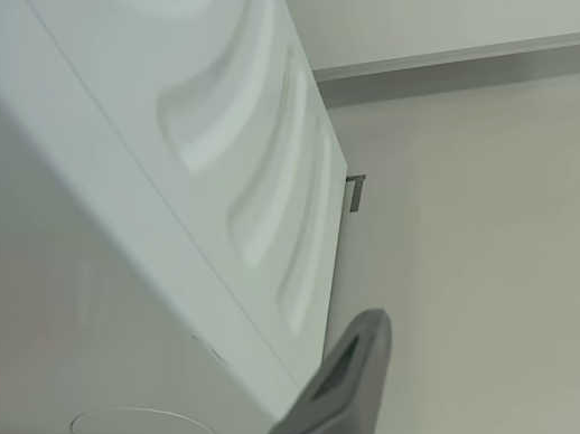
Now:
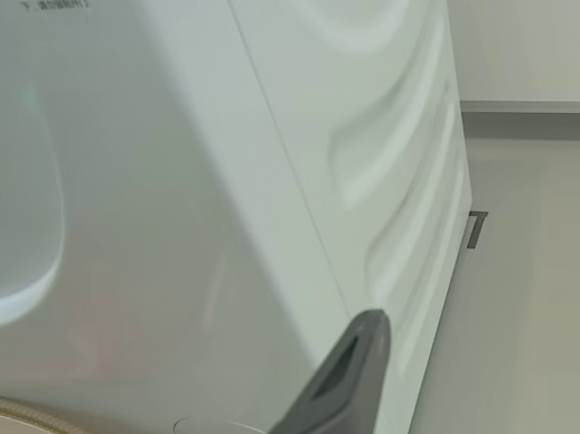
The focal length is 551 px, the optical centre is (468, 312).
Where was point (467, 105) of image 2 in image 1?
[322, 73]
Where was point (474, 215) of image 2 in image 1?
[351, 179]
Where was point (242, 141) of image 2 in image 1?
[56, 112]
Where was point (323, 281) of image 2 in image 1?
[183, 249]
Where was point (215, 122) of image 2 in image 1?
[20, 94]
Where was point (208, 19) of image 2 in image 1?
out of view
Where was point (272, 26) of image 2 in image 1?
out of view
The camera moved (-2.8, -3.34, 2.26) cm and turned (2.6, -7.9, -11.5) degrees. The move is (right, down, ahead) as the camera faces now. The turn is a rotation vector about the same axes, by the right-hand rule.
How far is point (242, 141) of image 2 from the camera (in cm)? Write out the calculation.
Match in image 1: (56, 112)
Lens distortion: small
Without the rotation = (56, 112) rotated by (-2.6, 7.9, 11.5) degrees = (209, 91)
Parallax in y = 91 − 141 = -50 px
Pixels from centre = 91 − 312 = -221 px
Depth = (focal length × move down − pixels from centre × move ahead) ÷ parallax = (551 × (-3.34) − (-221) × 2.26) ÷ (-50) = (-1840.34 − (-499.46)) ÷ (-50) = -1340.88 ÷ (-50) = 26.8 cm
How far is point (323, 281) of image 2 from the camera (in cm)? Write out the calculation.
Match in image 1: (183, 249)
Lens distortion: small
Without the rotation = (183, 249) rotated by (-2.6, 7.9, 11.5) degrees = (289, 232)
Parallax in y = 232 − 281 = -49 px
Pixels from centre = 232 − 312 = -80 px
Depth = (focal length × move down − pixels from centre × move ahead) ÷ parallax = (551 × (-3.34) − (-80) × 2.26) ÷ (-49) = (-1840.34 − (-180.8)) ÷ (-49) = -1659.54 ÷ (-49) = 33.9 cm
